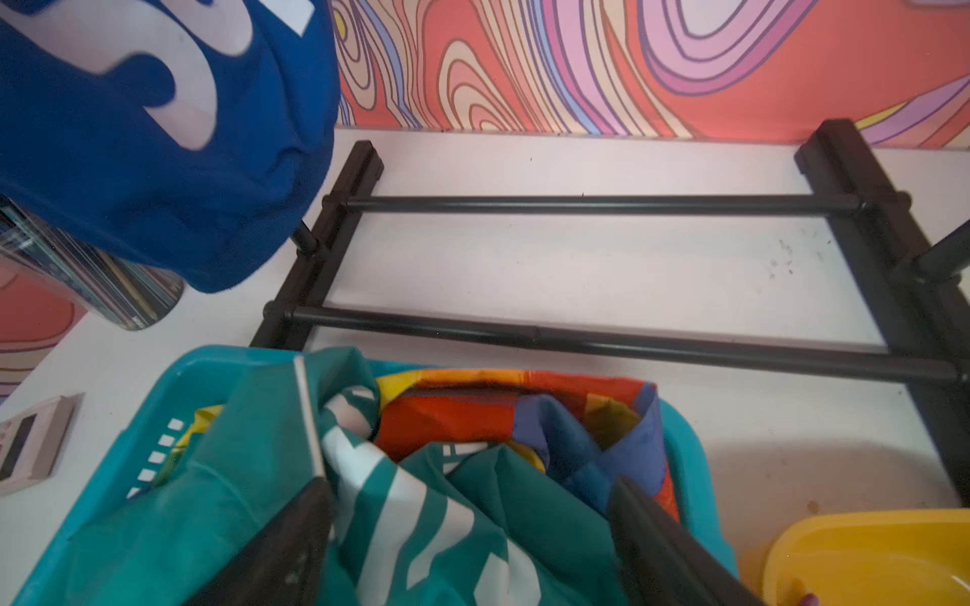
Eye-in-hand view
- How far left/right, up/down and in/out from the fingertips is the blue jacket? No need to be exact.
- You'd move 8 in to the left, 4 in up and 7 in forward.
